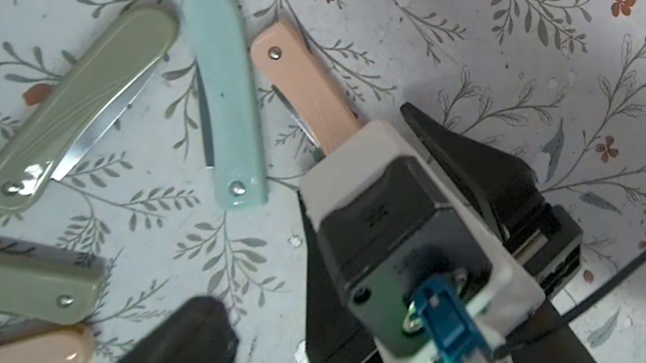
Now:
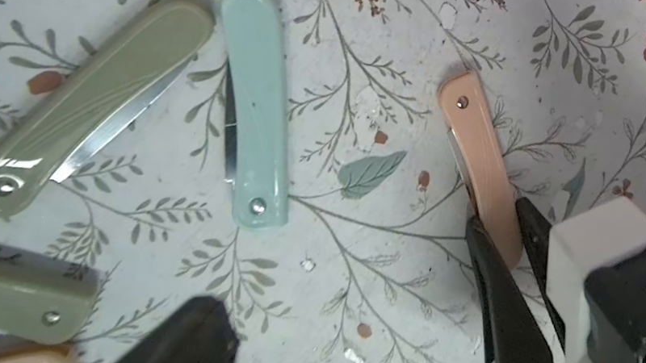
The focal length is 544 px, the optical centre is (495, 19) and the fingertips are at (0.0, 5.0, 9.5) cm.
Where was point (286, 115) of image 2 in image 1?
[256, 103]
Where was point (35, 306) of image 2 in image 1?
[51, 291]
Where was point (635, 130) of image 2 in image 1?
[612, 86]
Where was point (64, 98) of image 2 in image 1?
[50, 107]
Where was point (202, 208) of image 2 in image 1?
[190, 195]
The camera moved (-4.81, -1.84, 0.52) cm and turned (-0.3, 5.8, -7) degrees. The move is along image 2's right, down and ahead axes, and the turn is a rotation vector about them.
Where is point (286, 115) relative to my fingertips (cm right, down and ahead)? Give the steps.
Match in image 1: (256, 103)
Lens distortion: small
With the camera's turn undone = (256, 103) rotated by (0.3, -5.8, 7) degrees = (178, 70)
Shift in x = 178 − 286 = -108 px
Pixels from centre = 178 − 495 = -317 px
Depth = (focal length × move right − pixels from centre × move ahead) / shift = (544 × (-4.81) − (-317) × 0.52) / (-108) = (-2616.64 − (-164.84)) / (-108) = -2451.8 / (-108) = 22.7 cm
Right of the camera ≈ -8.7 cm
Down from the camera ≈ 3.8 cm
From the fingertips = (right, down, depth) − fingertips = (-8.7, 3.8, 22.7) − (0.0, 5.0, 9.5) = (-8.7, -1.2, 13.2) cm
Between the fingers? no
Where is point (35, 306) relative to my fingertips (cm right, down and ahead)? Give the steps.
Match in image 1: (51, 291)
Lens distortion: small
With the camera's turn undone = (51, 291) rotated by (0.3, -5.8, 7) degrees = (-82, 249)
Shift in x = -82 − 35 = -117 px
Pixels from centre = -82 − 495 = -577 px
Depth = (focal length × move right − pixels from centre × move ahead) / shift = (544 × (-4.81) − (-577) × 0.52) / (-117) = (-2616.64 − (-300.04)) / (-117) = -2316.6 / (-117) = 19.8 cm
Right of the camera ≈ -16.7 cm
Down from the camera ≈ 9.8 cm
From the fingertips = (right, down, depth) − fingertips = (-16.7, 9.8, 19.8) − (0.0, 5.0, 9.5) = (-16.7, 4.8, 10.3) cm
Between the fingers? no
